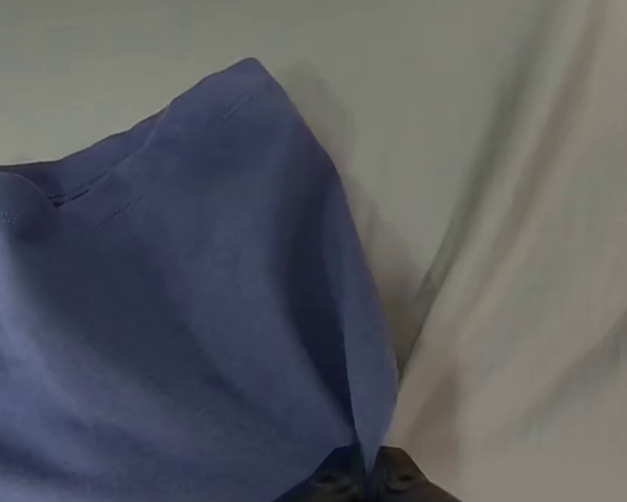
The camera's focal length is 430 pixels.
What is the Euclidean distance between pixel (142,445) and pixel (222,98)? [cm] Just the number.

10.9

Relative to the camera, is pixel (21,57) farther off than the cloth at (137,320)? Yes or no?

yes

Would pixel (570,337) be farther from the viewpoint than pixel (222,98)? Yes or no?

no

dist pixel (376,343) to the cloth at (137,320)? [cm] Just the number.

7.0

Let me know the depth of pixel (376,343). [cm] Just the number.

10.9

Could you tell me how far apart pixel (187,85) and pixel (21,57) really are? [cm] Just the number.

12.6

